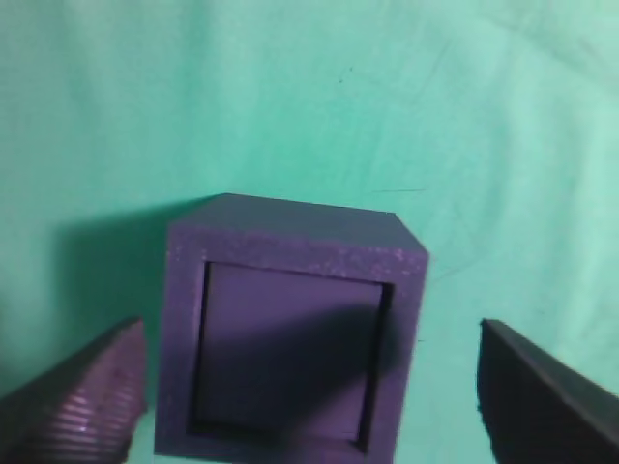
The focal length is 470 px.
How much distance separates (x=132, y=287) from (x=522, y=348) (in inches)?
7.76

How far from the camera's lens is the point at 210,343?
0.166m

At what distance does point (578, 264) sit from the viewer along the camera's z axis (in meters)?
0.234

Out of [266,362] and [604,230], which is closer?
[266,362]

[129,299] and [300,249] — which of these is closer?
[300,249]

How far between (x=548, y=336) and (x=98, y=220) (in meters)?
0.234

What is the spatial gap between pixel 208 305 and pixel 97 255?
0.354 feet

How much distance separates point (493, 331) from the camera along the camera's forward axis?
0.353 ft

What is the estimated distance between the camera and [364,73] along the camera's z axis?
8.77 inches

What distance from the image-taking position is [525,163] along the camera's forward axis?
22.6cm

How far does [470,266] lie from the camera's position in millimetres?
236

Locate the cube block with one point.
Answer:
(289, 353)

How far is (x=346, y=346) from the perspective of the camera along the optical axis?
16.3cm

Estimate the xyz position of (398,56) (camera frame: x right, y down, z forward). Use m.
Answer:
(0.040, -0.073, 0.221)

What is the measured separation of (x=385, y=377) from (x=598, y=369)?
0.149 meters

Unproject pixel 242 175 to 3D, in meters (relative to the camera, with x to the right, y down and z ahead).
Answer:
(-0.034, -0.019, 0.230)

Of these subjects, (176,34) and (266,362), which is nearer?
(266,362)

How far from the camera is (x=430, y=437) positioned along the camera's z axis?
10.01 inches
